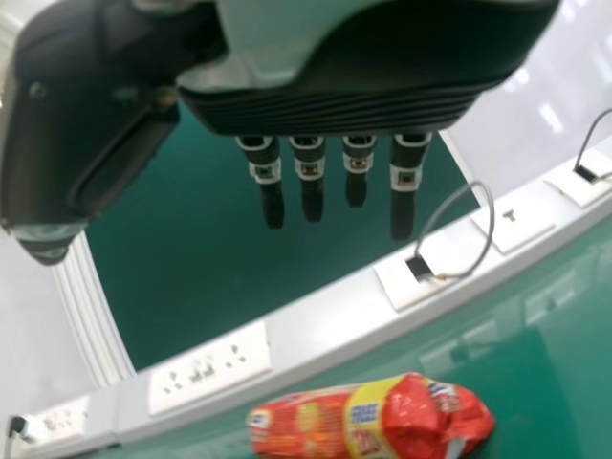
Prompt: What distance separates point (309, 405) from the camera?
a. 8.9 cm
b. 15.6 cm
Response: b. 15.6 cm

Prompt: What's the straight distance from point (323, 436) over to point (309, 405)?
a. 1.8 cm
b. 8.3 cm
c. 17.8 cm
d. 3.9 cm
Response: a. 1.8 cm

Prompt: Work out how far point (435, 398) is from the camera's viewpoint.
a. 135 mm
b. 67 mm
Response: a. 135 mm

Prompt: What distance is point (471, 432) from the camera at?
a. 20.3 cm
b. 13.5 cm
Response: b. 13.5 cm

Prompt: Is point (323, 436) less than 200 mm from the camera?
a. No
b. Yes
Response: b. Yes

